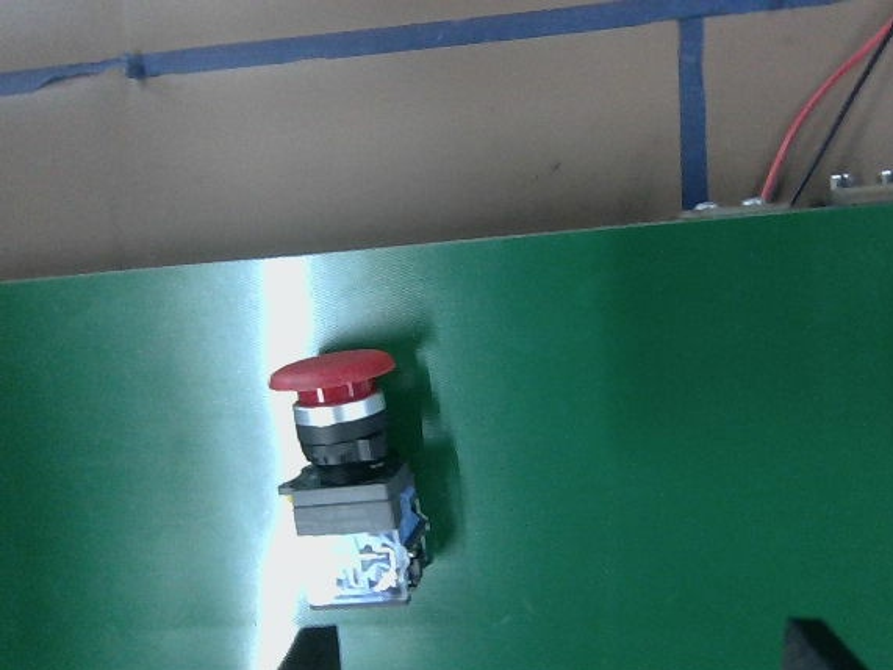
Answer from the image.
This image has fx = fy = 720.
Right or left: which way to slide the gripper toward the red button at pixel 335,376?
Going by the photo, left.

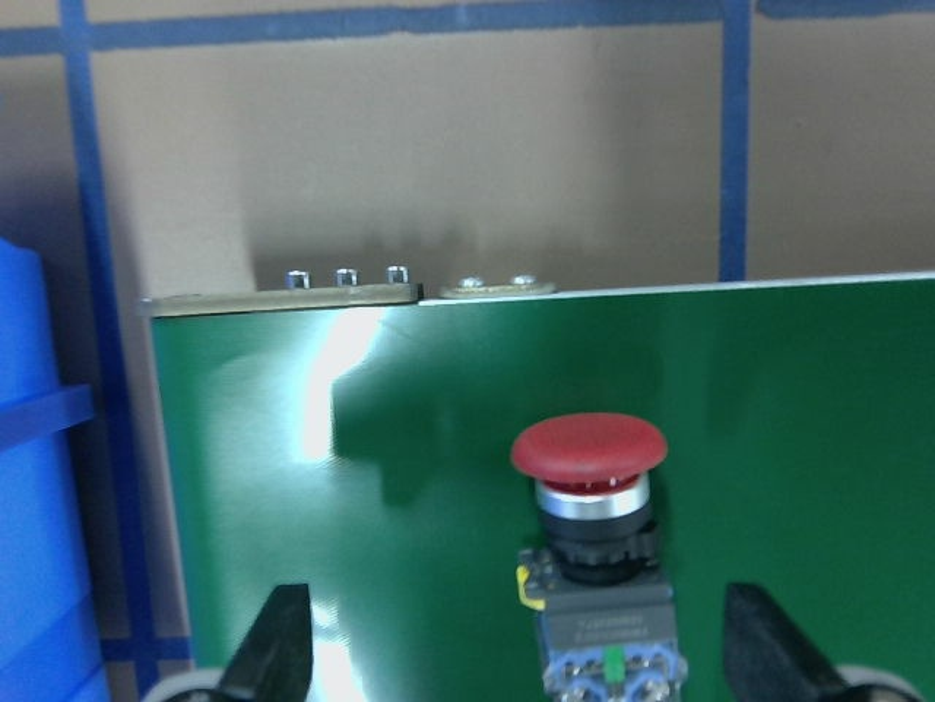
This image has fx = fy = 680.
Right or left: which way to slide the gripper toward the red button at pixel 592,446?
Going by the photo, right.

